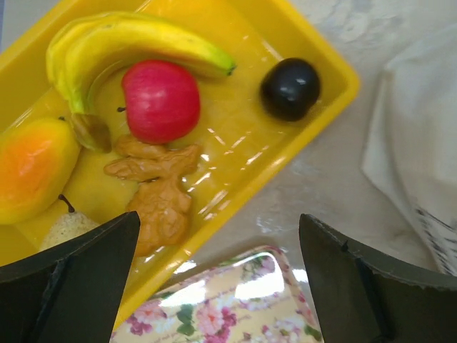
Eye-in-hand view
Question: After rotating the image 360 degrees, is the orange-yellow fruit at column 32, row 168 on the right or left of the red apple?
Answer: left

Question: Sorting the orange-yellow fruit at column 32, row 168 and the red apple by pixel x in descending order, which comes first, the orange-yellow fruit at column 32, row 168 or the red apple?
Answer: the red apple

Question: If this photo were printed on thin paper and held up to a light, would the banana look to the left or right of the dark round fruit at column 288, row 88 when seen from the back?
Answer: right

Question: If I poke the right side of the dark round fruit at column 288, row 88, as seen in the image, does it move closer to the banana?
Answer: yes

